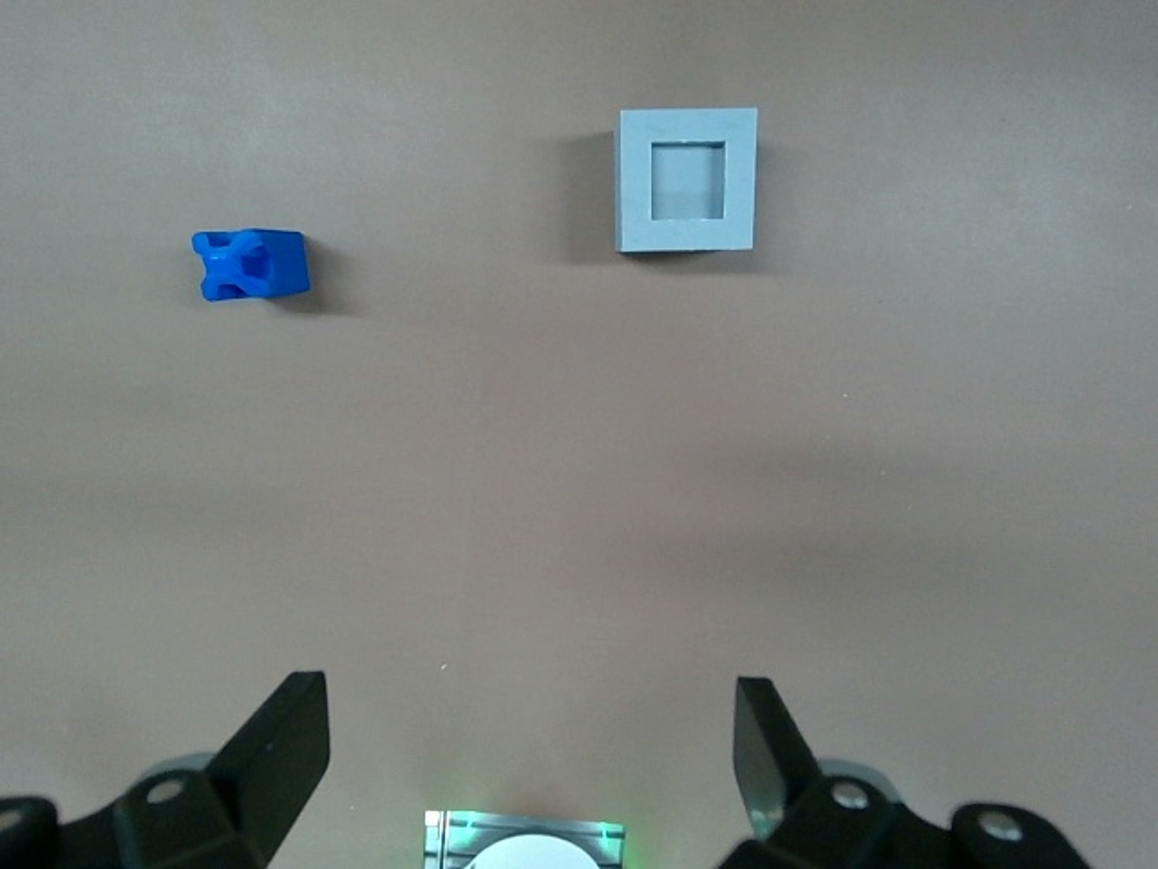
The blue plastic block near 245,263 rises 6.5 centimeters from the table.
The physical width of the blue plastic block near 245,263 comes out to 4.6 centimeters.
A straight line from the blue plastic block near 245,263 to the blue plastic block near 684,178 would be 31.6 centimeters long.
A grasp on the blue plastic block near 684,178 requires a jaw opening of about 9.3 centimeters.
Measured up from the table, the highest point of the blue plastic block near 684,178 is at 8.1 centimeters.
